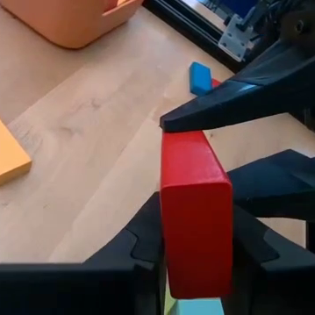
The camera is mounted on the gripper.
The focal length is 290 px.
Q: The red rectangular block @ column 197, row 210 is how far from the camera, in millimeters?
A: 64 mm
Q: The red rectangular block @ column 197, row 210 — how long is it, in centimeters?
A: 5 cm
